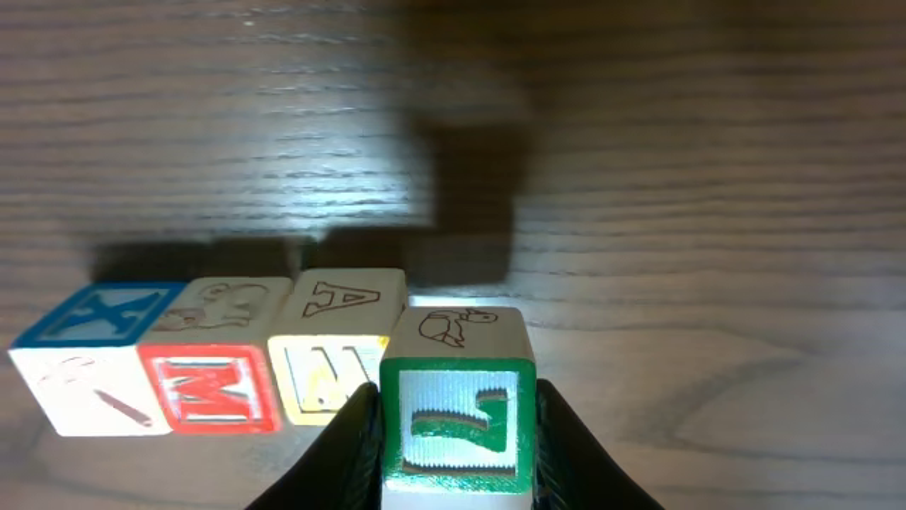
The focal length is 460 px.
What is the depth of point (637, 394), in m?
0.16
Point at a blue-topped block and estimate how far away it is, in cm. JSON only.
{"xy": [108, 313], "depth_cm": 12.0}
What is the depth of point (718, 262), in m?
0.13
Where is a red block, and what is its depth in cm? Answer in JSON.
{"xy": [208, 377], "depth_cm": 11.2}
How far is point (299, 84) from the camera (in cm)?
10.8
